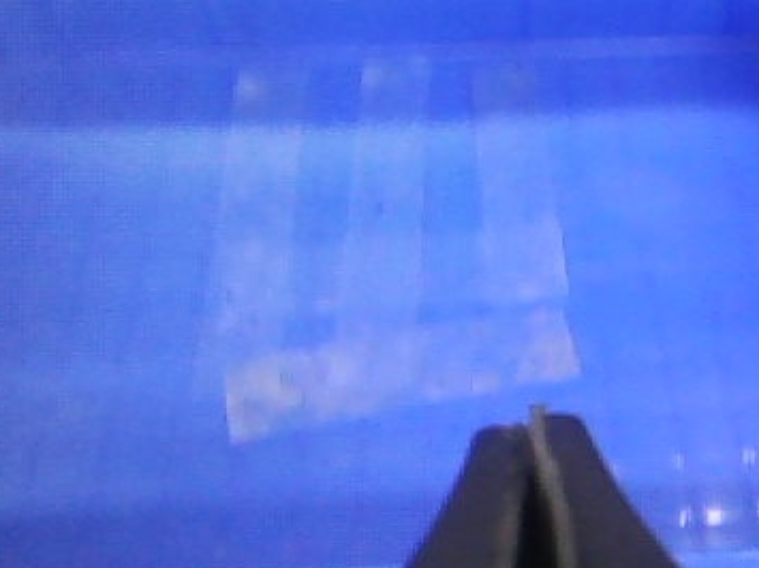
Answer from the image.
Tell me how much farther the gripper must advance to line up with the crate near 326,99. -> Along where the gripper points, the separation between its tips and the crate near 326,99 is 14.0 inches.
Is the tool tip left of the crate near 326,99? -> No.
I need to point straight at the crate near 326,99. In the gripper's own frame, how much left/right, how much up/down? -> The in-plane displacement from the gripper axis to the crate near 326,99 amounts to 3.4 inches left and 1.8 inches down.
